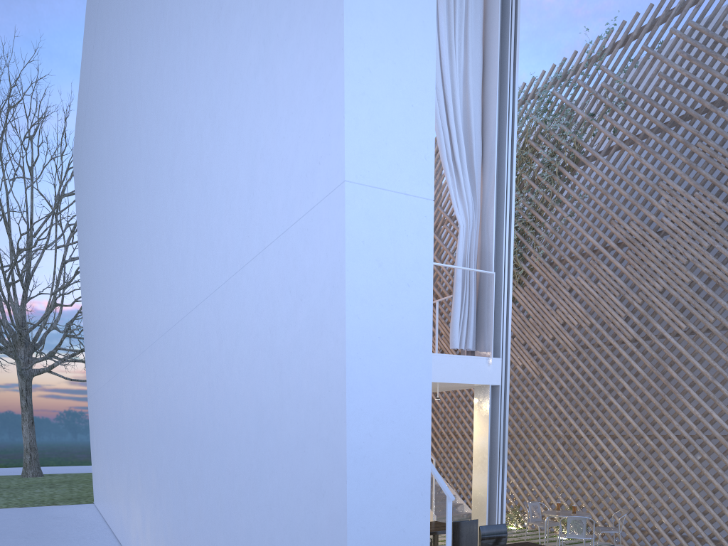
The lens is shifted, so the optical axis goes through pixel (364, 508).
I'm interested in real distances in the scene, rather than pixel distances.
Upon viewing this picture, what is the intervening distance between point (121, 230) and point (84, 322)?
13.2 feet

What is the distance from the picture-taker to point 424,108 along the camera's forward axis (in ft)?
3.58

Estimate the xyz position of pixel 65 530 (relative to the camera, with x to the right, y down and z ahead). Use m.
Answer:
(-2.94, 0.21, 5.76)

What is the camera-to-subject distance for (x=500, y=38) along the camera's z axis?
344cm

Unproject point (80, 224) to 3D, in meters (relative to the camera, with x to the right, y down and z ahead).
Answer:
(-3.30, -3.30, 6.80)

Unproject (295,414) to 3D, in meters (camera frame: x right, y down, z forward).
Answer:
(-0.15, -0.21, 1.31)

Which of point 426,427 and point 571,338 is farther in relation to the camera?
point 571,338

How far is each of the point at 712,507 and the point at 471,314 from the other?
2.38 meters

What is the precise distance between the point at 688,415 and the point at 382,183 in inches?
163

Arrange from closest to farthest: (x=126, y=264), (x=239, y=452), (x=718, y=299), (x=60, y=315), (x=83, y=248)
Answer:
(x=239, y=452) < (x=126, y=264) < (x=718, y=299) < (x=83, y=248) < (x=60, y=315)

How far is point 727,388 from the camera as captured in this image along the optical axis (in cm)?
527

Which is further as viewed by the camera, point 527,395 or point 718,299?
point 527,395

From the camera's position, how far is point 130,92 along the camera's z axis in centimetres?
305

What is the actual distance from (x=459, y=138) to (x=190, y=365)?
2.36 metres

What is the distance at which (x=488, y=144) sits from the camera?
348 centimetres

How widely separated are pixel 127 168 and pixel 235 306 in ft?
7.66

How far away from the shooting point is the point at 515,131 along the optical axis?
349cm

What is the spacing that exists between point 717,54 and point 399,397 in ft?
15.6

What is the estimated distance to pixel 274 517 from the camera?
4.84ft

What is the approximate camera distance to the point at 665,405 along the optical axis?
229 inches

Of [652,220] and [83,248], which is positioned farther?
[83,248]

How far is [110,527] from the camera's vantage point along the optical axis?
5.80 m

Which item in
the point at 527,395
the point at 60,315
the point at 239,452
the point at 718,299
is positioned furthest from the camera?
the point at 60,315
